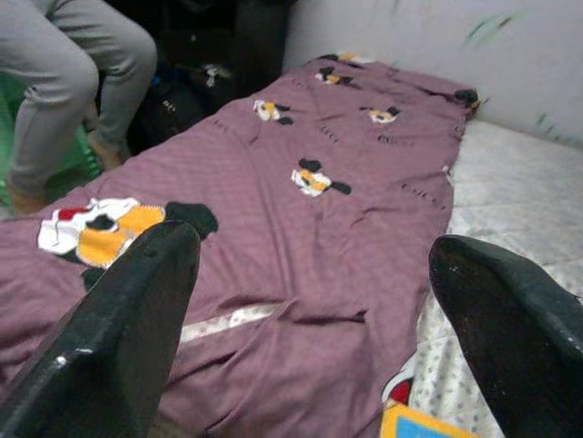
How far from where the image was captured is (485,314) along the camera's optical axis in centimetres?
7.7

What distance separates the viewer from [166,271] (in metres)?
0.077

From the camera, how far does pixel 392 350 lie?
1.468 ft

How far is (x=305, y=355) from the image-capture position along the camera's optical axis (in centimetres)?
36.8

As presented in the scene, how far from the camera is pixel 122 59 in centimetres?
98.0

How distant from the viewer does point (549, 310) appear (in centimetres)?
6.1

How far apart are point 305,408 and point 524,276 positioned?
12.81 inches

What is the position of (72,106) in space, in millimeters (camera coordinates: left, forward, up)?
(530, 889, 269)

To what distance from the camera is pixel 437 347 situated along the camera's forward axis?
491 mm

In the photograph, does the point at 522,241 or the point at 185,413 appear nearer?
the point at 185,413

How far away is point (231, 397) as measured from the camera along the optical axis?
0.338 metres

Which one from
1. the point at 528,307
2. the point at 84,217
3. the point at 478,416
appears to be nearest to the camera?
the point at 528,307

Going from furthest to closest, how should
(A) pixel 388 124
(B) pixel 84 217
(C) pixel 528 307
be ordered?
(A) pixel 388 124 > (B) pixel 84 217 > (C) pixel 528 307

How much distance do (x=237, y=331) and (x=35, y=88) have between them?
85.1cm

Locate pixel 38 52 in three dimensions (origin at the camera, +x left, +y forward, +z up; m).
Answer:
(0.588, 0.858, 0.383)

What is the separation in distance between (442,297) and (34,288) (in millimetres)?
455

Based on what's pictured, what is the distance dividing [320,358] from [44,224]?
0.440 metres

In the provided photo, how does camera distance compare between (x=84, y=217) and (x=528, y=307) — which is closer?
(x=528, y=307)

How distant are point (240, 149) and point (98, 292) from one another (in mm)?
770

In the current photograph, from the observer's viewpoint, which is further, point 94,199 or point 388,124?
point 388,124

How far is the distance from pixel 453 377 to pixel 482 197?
0.508 metres

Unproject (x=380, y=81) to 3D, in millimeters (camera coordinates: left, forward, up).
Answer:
(-287, 1237, 455)

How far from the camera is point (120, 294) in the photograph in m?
0.065
